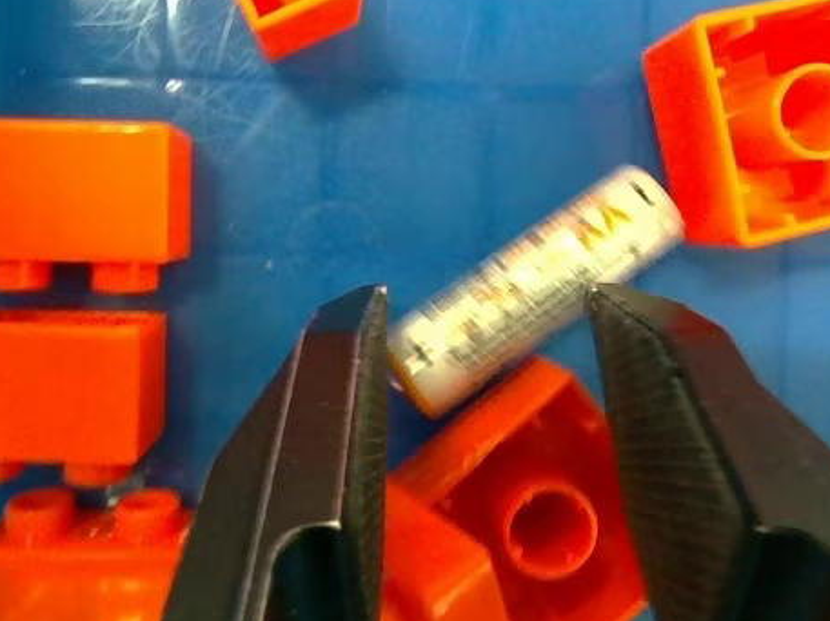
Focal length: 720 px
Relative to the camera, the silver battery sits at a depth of 0.113 m.
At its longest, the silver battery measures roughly 0.053 m.
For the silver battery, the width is 0.016 m.
